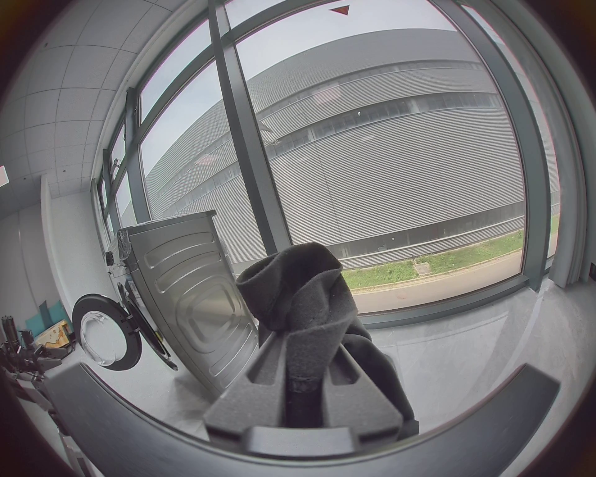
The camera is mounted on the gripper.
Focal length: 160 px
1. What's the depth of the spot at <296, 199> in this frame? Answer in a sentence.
From the lens, the spot at <296, 199> is about 79.6 cm away.
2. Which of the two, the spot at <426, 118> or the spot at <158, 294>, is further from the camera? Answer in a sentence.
Between the spot at <426, 118> and the spot at <158, 294>, the object deeper in the scene is the spot at <426, 118>.
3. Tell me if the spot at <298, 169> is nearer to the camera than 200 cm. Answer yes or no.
Yes.
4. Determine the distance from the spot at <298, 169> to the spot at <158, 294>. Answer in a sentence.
The straight-line distance between the spot at <298, 169> and the spot at <158, 294> is 75.2 cm.
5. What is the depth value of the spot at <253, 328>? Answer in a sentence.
Along the camera's viewing axis, the spot at <253, 328> is 70.6 cm out.
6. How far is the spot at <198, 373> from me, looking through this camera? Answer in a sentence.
The depth at the spot at <198, 373> is 39.5 cm.
